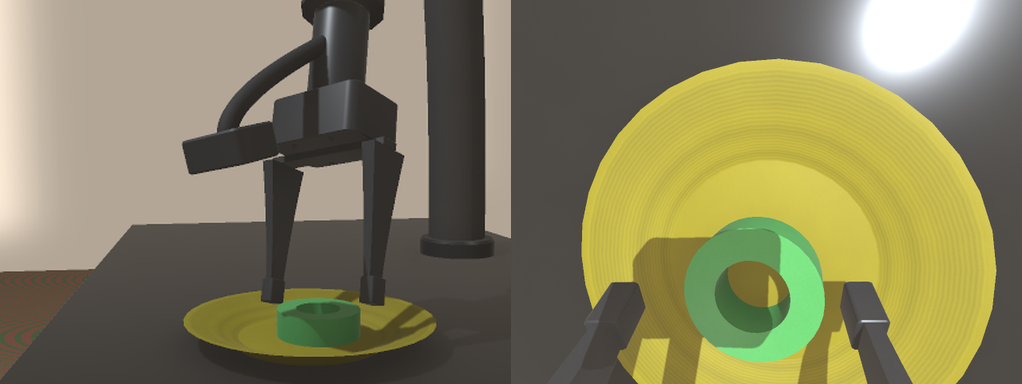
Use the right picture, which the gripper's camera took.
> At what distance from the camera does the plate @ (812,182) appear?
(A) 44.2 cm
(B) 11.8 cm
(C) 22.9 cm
(B) 11.8 cm
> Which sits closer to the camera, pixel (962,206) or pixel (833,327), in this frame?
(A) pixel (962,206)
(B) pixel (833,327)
(A) pixel (962,206)
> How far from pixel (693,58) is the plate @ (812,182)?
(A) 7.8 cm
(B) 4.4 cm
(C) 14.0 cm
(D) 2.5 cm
(A) 7.8 cm
